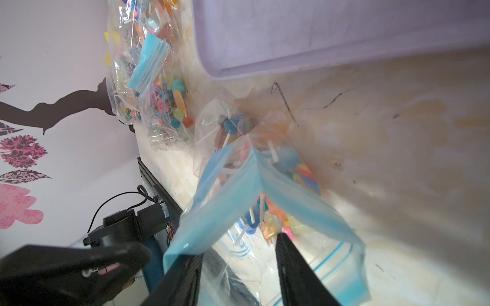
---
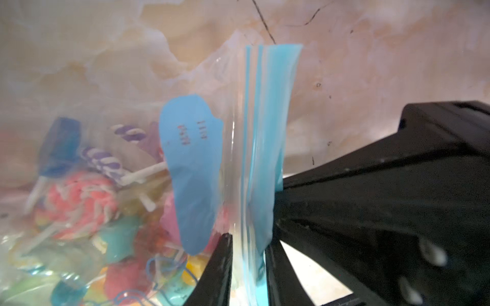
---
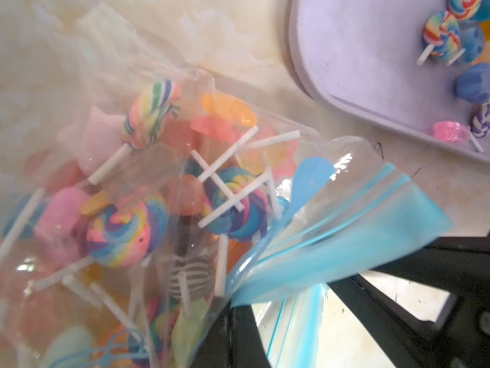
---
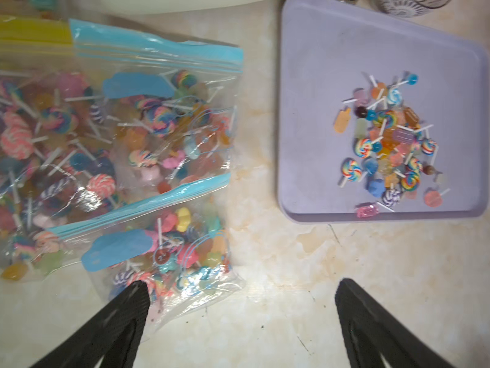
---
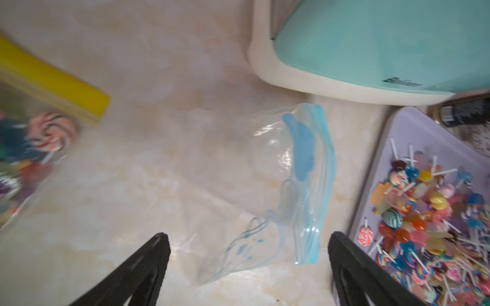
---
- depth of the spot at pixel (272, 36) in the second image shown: 9.6 centimeters
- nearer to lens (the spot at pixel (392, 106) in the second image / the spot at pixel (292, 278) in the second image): The spot at pixel (292, 278) in the second image
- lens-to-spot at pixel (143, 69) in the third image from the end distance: 8.3 centimeters
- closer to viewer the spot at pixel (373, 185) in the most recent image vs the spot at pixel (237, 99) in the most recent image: The spot at pixel (237, 99) in the most recent image
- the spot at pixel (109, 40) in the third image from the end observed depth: 7.6 centimeters
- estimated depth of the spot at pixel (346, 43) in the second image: 10.9 centimeters
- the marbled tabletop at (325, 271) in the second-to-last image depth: 27.9 centimeters
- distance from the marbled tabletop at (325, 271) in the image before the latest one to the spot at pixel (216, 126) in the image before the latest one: 22.4 centimeters
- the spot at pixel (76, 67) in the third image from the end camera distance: 7.3 centimeters
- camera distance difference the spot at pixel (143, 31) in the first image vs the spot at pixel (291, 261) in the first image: 17.1 centimeters
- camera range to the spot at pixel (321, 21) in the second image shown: 10.1 centimeters
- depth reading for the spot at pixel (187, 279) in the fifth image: 17.0 centimeters
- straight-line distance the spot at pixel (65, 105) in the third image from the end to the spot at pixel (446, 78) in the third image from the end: 22.3 centimeters
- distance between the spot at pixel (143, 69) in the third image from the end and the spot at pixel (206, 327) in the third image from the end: 9.0 centimeters
